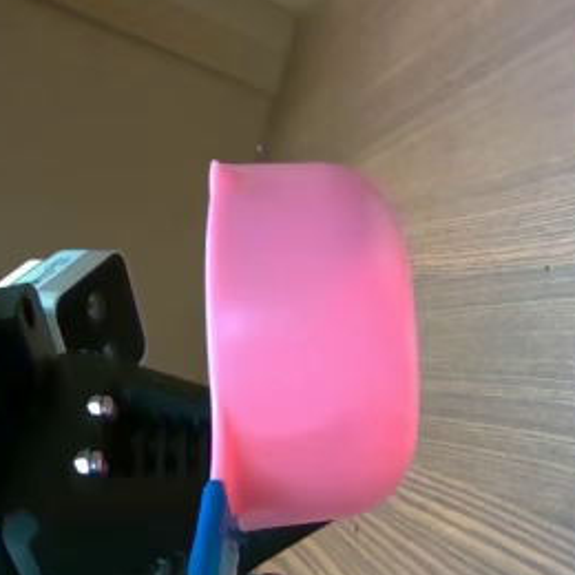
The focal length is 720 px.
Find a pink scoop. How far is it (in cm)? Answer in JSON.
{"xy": [315, 370], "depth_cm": 11.0}
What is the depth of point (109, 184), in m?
0.850
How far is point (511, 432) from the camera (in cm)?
35.2
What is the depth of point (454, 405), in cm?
40.2
